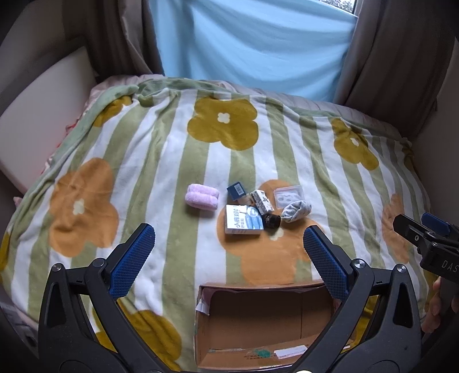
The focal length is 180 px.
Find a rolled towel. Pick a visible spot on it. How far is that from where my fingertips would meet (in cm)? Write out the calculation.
Where the fingertips would meet: at (229, 222), depth ≈ 13.1 cm
Rolled towel: at (201, 197), depth ≈ 40.6 cm
Forward = object depth - fingertip depth = 40.6 - 13.1 = 27.5 cm
Right of the fingertips ≈ -6.5 cm
Down from the fingertips ≈ 1.4 cm
Straight-line distance = sqrt(forward^2 + right^2 + down^2) = sqrt(27.5^2 + (-6.5)^2 + 1.4^2) = 28.3 cm
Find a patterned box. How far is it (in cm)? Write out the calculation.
Location: (261, 201)
Edge pixels: (255, 189), (268, 213)
Apparent size = sqrt((268 - 255)^2 + (213 - 189)^2) = 27 px
True size ≈ 6.5 cm
Depth = focal length * true size / apparent size = 180 * 6.5 / 27 = 43.3 cm
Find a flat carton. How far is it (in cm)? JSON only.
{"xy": [243, 223], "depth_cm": 38.5}
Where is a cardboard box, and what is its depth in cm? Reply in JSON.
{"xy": [266, 321], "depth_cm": 27.9}
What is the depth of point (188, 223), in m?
0.404
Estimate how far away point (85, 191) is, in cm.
35.7
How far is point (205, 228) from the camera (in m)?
0.402
